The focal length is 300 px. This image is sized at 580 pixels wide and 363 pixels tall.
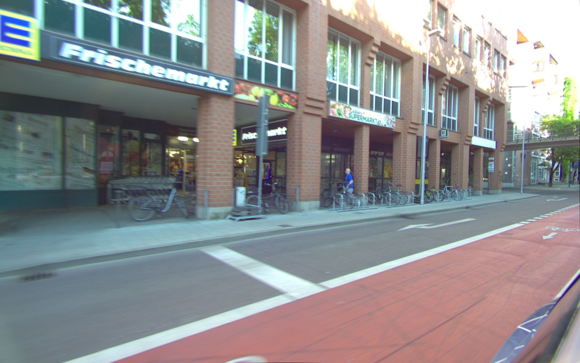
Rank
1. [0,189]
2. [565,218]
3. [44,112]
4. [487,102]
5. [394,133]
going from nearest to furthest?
[0,189]
[44,112]
[565,218]
[394,133]
[487,102]

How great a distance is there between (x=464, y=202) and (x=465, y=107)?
23.7 feet

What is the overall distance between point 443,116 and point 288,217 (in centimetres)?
1490

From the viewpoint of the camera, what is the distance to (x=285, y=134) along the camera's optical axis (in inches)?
472

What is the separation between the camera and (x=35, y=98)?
9630 millimetres

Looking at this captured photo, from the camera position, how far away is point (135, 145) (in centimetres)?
1324

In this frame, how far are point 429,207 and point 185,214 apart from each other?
10921 mm

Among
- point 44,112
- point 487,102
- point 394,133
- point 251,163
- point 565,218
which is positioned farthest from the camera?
point 487,102

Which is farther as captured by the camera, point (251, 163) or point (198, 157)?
point (251, 163)

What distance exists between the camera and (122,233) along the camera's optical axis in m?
6.97

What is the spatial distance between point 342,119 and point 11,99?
11.5 metres

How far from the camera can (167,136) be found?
15.6 m

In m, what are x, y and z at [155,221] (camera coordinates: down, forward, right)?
(1.18, 8.49, -3.71)

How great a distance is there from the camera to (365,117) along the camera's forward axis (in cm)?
1374

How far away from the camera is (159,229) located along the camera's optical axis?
24.3 feet

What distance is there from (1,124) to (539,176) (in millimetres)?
64621

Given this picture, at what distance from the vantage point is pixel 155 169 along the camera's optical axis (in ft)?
45.1

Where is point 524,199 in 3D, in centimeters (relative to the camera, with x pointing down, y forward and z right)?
(145, 2098, 1667)

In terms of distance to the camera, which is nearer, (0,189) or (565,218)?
(0,189)

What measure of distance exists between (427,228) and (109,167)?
11.7 m

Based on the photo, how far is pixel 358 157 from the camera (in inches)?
557

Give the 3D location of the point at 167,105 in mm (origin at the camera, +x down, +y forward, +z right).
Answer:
(-2470, 10622, -4188)

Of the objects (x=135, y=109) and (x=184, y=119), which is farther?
(x=184, y=119)
